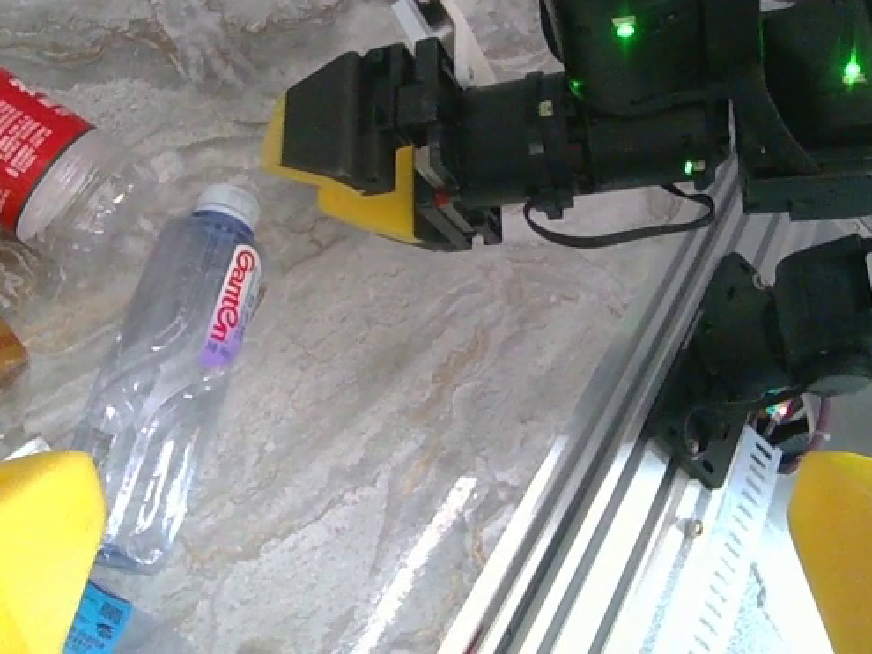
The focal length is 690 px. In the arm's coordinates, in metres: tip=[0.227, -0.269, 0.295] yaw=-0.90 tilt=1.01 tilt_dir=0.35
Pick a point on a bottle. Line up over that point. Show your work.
Bottle: pixel (162, 379)
Where the gripper would land: (173, 564)
Error right in the image ~ -0.022 m
Error up in the image ~ 0.076 m
Image right, in the arm's axes = (cos(yaw), sin(yaw)) = (cos(-0.90), sin(-0.90)) = (0.622, -0.783)
Image up, in the arm's axes = (-sin(yaw), cos(yaw)) = (0.783, 0.622)
Move = error right * image right + error up * image up = -0.022 * (0.622, -0.783) + 0.076 * (0.783, 0.622) = (0.046, 0.064) m
Target = tip + move = (0.227, -0.269) + (0.046, 0.064) = (0.273, -0.205) m
Length of the move = sqrt(0.046**2 + 0.064**2) = 0.079 m
Lined up before the move (within 0.02 m)? 0.079 >= 0.02, so no
